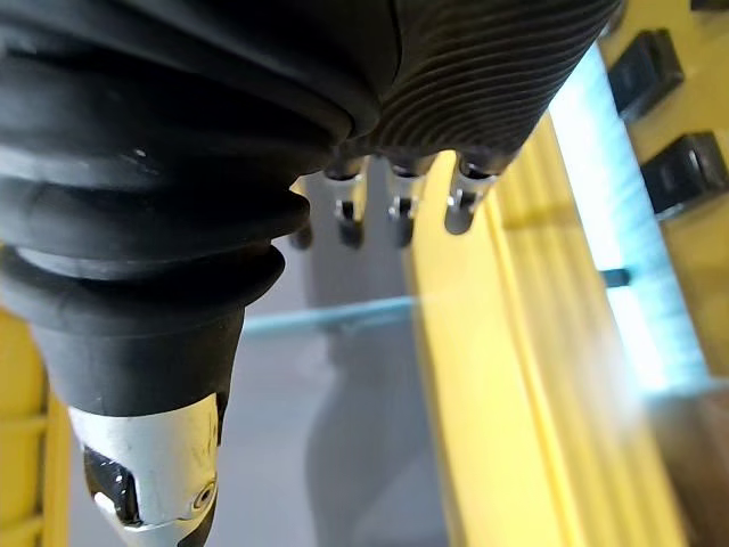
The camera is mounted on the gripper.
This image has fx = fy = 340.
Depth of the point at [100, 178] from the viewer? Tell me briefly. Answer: Relative to the camera, the point at [100, 178] sits at a depth of 43 mm.
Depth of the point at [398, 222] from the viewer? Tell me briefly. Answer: Relative to the camera, the point at [398, 222] sits at a depth of 177 mm.
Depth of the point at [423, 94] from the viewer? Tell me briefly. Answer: Relative to the camera, the point at [423, 94] sits at a depth of 81 mm.
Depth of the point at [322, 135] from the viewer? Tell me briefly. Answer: Relative to the camera, the point at [322, 135] sits at a depth of 62 mm.
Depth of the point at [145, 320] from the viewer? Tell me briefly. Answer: Relative to the camera, the point at [145, 320] sits at a depth of 53 mm.
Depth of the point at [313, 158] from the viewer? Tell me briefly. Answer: Relative to the camera, the point at [313, 158] sits at a depth of 63 mm.
